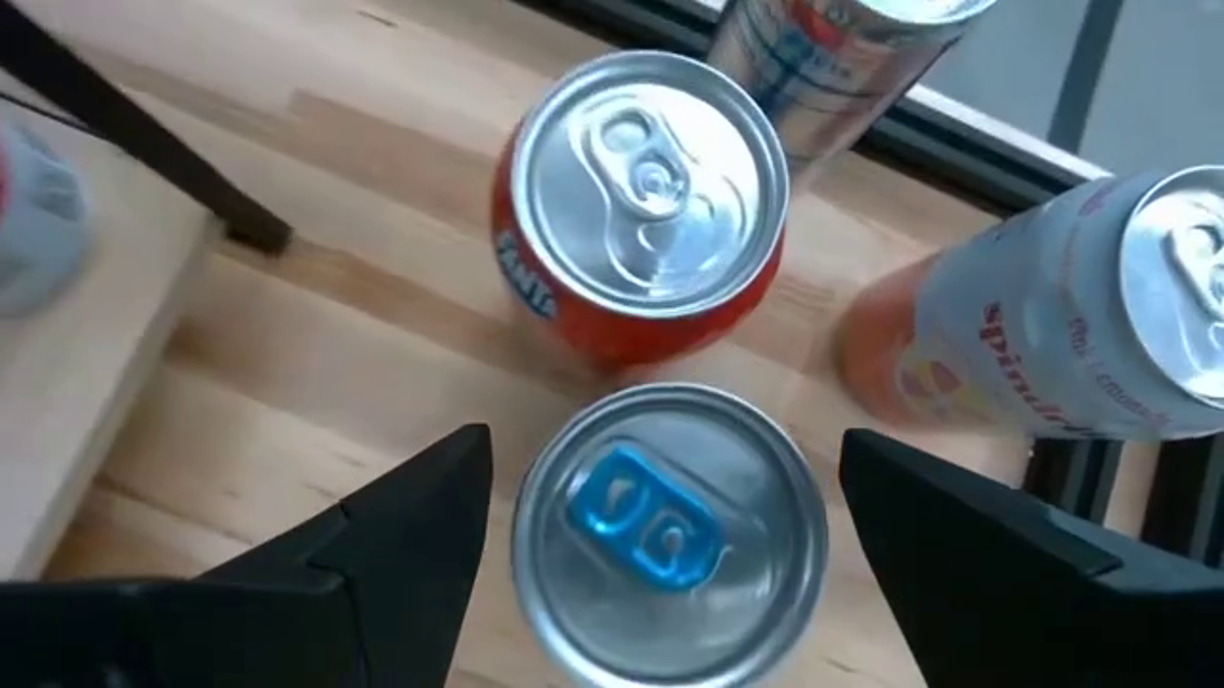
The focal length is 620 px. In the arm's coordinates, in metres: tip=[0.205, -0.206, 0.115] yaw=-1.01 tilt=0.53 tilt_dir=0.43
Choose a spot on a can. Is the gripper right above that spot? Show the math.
Can: pixel (670, 541)
Going straight down, the gripper lands at: (683, 448)
Error right in the picture ≈ -0.004 m
Error up in the picture ≈ -0.014 m
Picture right, in the arm's axes = (cos(yaw), sin(yaw)) = (cos(-1.01), sin(-1.01)) = (0.532, -0.847)
Picture up, in the arm's axes = (-sin(yaw), cos(yaw)) = (0.847, 0.532)
Move = error right · picture right + error up · picture up = -0.004 · (0.532, -0.847) + (-0.014) · (0.847, 0.532) = (-0.014, -0.004) m
Target = tip + move = (0.205, -0.206) + (-0.014, -0.004) = (0.191, -0.210) m
Length of the move = √((-0.014)² + (-0.004)²) = 0.015 m
Lined up (within 0.02 m)? 0.015 < 0.02, so yes
